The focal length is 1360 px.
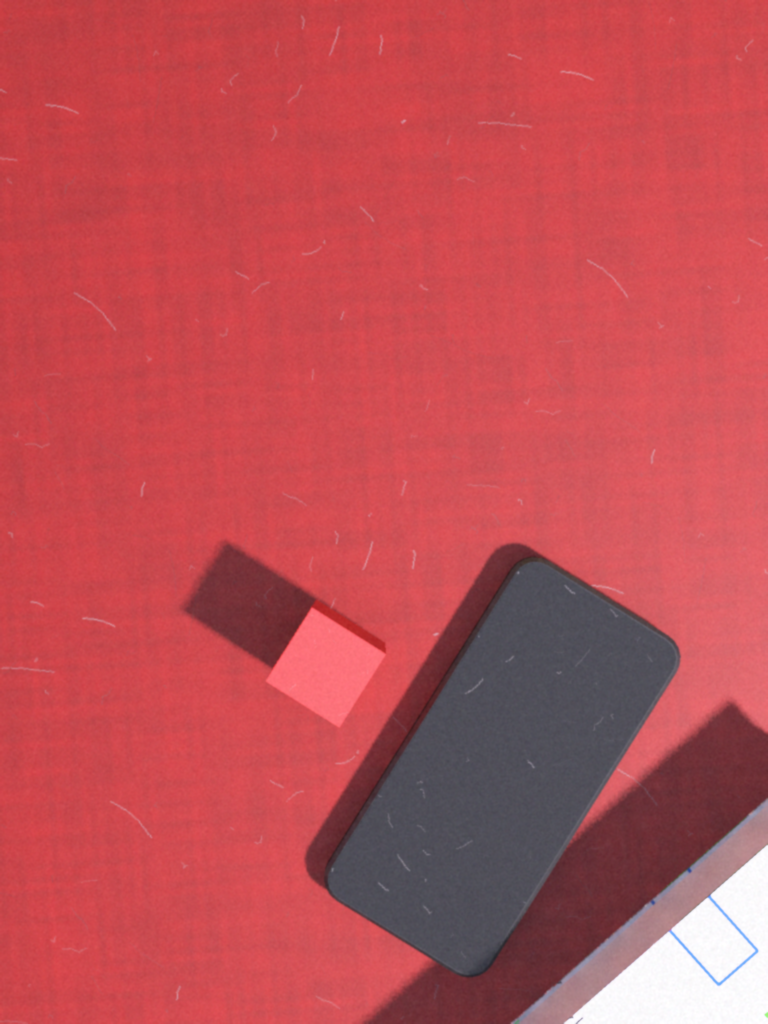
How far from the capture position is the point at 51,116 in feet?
1.574

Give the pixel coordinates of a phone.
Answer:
[501, 767]

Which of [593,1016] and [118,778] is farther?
[118,778]

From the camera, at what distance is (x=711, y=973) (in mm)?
457

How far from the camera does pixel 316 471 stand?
484mm

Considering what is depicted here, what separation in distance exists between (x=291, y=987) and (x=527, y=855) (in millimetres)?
98

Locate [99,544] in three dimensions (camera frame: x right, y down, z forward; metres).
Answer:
(-0.102, 0.012, 0.485)

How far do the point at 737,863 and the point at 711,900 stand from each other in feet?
0.057

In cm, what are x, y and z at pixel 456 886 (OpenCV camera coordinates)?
(2.6, 13.3, 48.1)

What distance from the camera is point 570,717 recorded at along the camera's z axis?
479mm

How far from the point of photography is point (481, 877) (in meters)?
0.481

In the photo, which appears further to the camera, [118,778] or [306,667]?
[118,778]

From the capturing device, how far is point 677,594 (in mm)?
485

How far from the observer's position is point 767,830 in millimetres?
469

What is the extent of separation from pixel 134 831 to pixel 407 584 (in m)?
0.132

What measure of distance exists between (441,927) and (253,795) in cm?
8.1

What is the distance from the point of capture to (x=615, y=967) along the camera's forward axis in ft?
1.537
